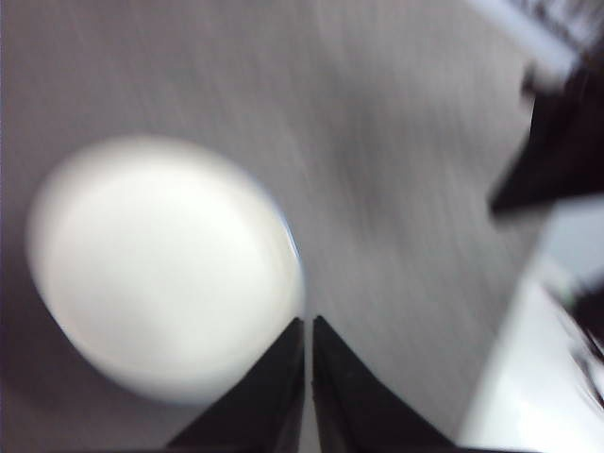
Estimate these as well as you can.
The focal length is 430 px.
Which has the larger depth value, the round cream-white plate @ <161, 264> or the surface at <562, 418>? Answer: surface at <562, 418>
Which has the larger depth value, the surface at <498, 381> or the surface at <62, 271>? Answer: surface at <498, 381>
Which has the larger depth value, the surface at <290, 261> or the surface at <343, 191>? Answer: surface at <343, 191>
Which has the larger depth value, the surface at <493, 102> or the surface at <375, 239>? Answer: surface at <493, 102>
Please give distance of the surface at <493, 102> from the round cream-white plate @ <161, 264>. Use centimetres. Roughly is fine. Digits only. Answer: 61
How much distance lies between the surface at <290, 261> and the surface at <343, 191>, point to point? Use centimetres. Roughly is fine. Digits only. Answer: 13
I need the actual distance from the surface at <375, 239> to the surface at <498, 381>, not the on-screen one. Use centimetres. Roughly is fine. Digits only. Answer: 19
